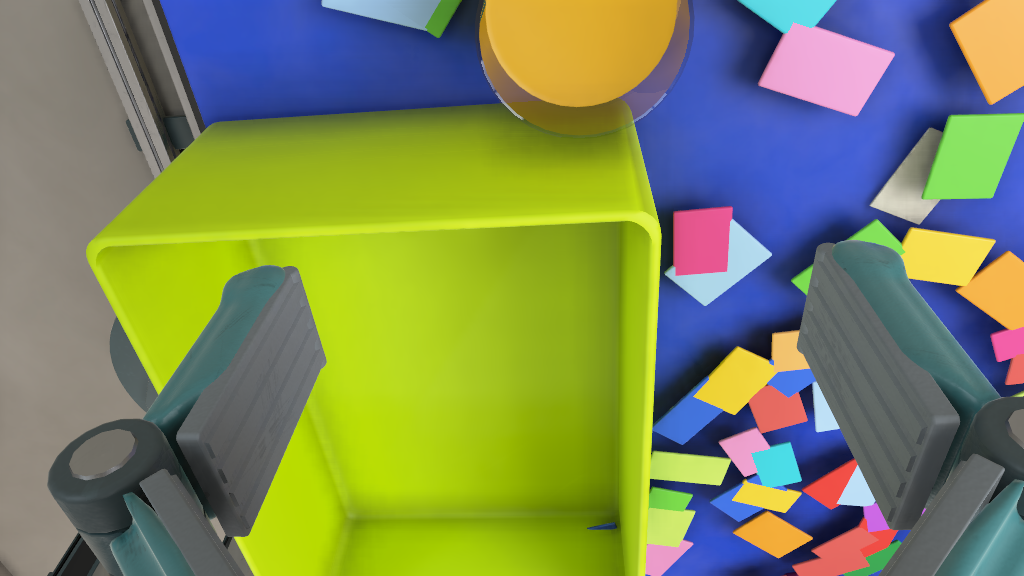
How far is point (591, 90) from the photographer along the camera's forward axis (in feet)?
1.096

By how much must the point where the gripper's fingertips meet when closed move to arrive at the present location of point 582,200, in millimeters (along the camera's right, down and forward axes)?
(25, -44, 184)

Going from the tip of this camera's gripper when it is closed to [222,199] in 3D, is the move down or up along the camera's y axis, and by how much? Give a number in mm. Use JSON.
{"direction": "up", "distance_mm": 48}

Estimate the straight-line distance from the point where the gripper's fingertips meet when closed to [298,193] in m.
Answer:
0.250

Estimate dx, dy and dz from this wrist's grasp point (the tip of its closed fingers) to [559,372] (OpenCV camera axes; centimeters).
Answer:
(3.1, 6.6, 42.6)

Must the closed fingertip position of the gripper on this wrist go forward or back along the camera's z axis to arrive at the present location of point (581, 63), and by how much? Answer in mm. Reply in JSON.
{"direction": "forward", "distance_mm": 190}

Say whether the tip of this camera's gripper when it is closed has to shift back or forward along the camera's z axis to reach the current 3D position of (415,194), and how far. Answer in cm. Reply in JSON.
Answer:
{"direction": "forward", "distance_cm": 20.3}

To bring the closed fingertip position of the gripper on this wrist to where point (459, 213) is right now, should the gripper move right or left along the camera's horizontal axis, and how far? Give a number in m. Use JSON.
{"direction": "left", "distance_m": 0.032}

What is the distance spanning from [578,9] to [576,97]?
0.041 meters

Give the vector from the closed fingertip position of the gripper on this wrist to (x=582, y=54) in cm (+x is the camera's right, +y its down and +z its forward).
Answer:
(2.5, -11.3, 18.8)

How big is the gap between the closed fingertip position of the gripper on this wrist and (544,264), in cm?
36.6

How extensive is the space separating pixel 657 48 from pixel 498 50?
0.244ft

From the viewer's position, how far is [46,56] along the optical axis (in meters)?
1.171

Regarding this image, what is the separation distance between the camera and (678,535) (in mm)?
651

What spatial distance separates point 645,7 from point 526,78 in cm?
6.3

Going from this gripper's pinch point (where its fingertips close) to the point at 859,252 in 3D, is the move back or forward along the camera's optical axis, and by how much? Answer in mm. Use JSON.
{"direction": "back", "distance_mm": 18}

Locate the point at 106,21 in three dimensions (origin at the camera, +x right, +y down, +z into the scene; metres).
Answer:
(-0.643, -0.423, 1.092)

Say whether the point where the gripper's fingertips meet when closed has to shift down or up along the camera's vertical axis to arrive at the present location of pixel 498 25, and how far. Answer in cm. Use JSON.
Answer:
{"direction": "up", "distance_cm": 12.4}

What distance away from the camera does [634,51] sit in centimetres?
32.2

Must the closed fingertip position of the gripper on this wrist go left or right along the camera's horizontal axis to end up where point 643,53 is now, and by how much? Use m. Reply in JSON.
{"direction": "right", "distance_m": 0.054}
